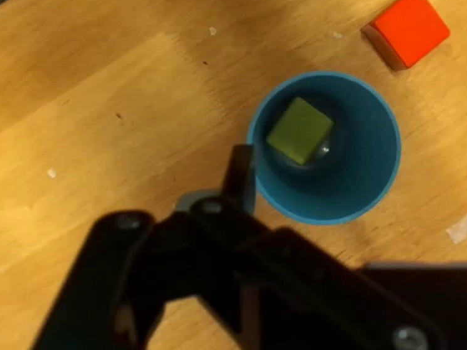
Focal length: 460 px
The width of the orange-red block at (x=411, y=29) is 5 cm.
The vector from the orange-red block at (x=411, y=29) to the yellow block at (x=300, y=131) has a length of 10 cm.
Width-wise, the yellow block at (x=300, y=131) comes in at 3 cm.
